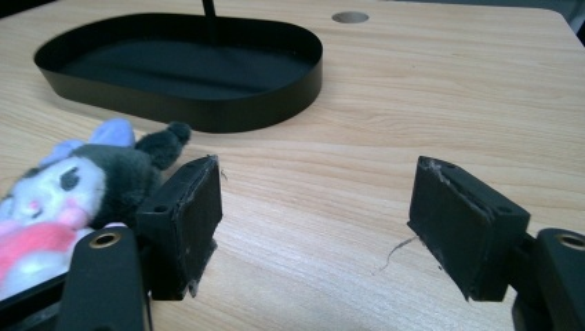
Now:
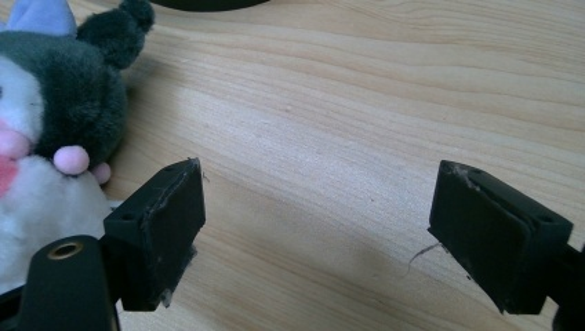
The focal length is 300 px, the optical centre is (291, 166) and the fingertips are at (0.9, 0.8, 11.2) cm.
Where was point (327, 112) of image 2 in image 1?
[327, 202]
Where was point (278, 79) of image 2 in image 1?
[285, 178]
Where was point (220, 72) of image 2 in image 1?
[238, 175]
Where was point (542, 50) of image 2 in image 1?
[504, 147]
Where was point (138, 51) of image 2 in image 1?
[176, 157]
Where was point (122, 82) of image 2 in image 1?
[161, 178]
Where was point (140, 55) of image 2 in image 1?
[177, 162]
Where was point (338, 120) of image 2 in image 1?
[337, 207]
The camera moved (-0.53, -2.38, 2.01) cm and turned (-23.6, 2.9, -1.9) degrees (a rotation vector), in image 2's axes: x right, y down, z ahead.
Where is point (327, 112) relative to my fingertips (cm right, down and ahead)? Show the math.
In image 1: (327, 202)
Lens distortion: small
Corrected for the turn = (327, 202) rotated by (23.6, -2.9, 1.9) degrees = (313, 77)
Shift in y = 77 - 112 = -35 px
Pixels from centre = 77 - 166 = -89 px
Depth = (focal length * move down - pixels from centre * move ahead) / shift = (300 * (-2.38) - (-89) * 2.01) / (-35) = (-714 - (-178.89)) / (-35) = -535.11 / (-35) = 15.3 cm
Right of the camera = (x - centre x) * depth / focal length = (327 - 291) * 15.3 / 300 = 1.8 cm
Down from the camera = (y - centre y) * depth / focal length = (112 - 166) * 15.3 / 300 = -2.8 cm
From the fingertips = (right, down, depth) - fingertips = (1.8, -2.8, 15.3) - (0.9, 0.8, 11.2) = (0.9, -3.6, 4.1) cm
Between the fingers? no
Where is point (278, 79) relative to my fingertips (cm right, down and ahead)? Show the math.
In image 1: (285, 178)
Lens distortion: small
Corrected for the turn = (285, 178) rotated by (23.6, -2.9, 1.9) degrees = (270, 48)
Shift in y = 48 - 79 = -31 px
Pixels from centre = 48 - 166 = -118 px
Depth = (focal length * move down - pixels from centre * move ahead) / shift = (300 * (-2.38) - (-118) * 2.01) / (-31) = (-714 - (-237.18)) / (-31) = -476.82 / (-31) = 15.4 cm
Right of the camera = (x - centre x) * depth / focal length = (278 - 291) * 15.4 / 300 = -0.7 cm
Down from the camera = (y - centre y) * depth / focal length = (79 - 166) * 15.4 / 300 = -4.5 cm
From the fingertips = (right, down, depth) - fingertips = (-0.7, -4.5, 15.4) - (0.9, 0.8, 11.2) = (-1.6, -5.3, 4.2) cm
Between the fingers? no
